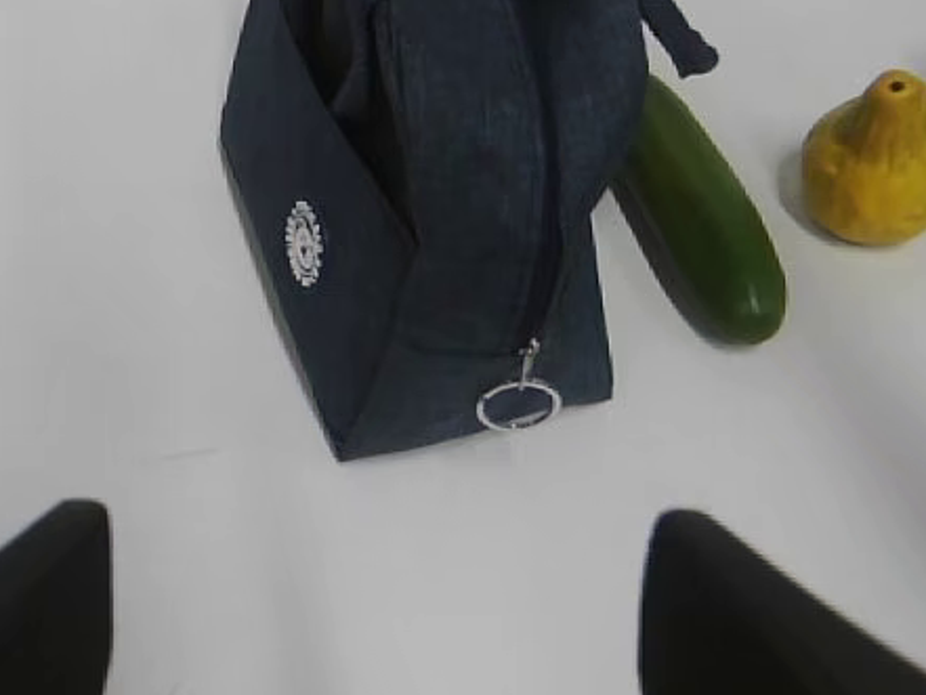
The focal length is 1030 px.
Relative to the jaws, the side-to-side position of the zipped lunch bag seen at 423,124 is 14 millimeters right.
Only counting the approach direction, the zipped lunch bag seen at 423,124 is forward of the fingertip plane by 191 millimeters.
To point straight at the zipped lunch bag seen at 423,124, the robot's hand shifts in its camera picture up.
